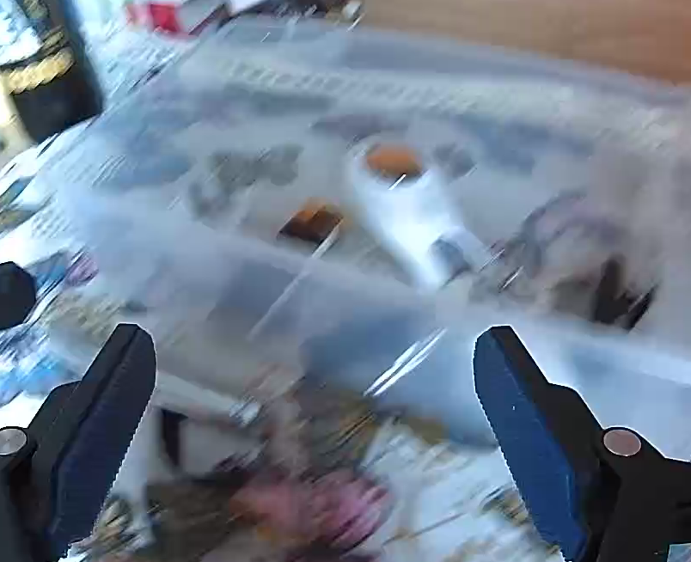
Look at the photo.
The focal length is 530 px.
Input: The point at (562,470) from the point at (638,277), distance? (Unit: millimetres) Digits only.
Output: 181
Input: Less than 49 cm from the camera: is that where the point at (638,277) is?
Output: yes
